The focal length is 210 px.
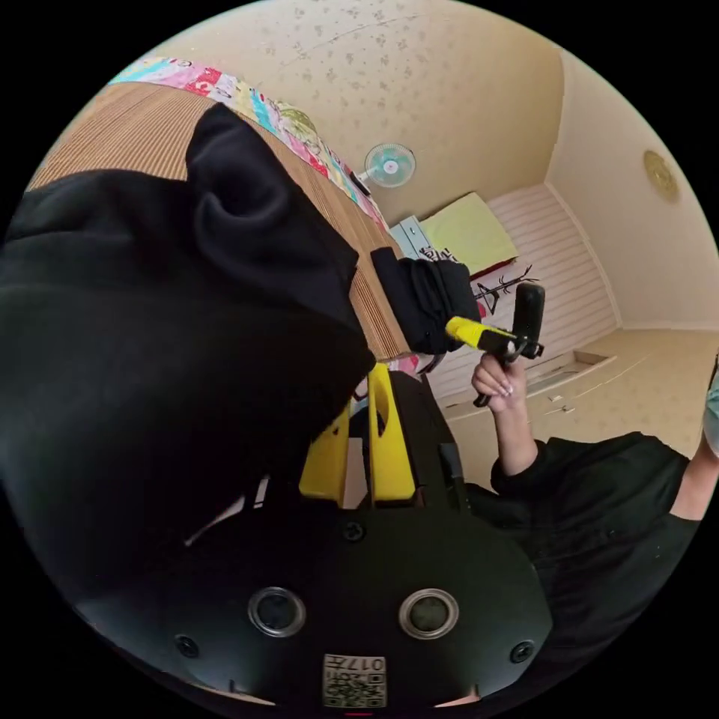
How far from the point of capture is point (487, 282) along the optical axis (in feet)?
8.588

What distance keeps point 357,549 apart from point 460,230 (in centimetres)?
327.9

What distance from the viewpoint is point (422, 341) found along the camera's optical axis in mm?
816

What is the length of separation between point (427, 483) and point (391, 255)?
93.9 cm

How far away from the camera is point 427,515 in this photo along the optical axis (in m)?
0.050

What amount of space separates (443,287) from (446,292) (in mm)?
22

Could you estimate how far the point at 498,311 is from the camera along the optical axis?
268.6 centimetres

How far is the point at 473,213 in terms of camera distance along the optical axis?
2190 mm

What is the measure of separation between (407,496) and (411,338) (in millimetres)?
788

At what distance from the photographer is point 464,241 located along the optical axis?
236.5 centimetres

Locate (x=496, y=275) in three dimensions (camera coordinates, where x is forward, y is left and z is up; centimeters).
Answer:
(253.8, -192.7, 134.3)

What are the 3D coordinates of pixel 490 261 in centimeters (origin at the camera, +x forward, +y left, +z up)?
(229.6, -168.3, 141.5)

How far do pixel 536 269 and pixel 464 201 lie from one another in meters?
1.430

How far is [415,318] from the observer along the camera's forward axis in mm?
803

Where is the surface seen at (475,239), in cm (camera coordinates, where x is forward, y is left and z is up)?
(229.0, -150.3, 173.2)

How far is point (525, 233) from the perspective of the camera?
221.8cm

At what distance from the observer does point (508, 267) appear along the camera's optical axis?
8.036ft
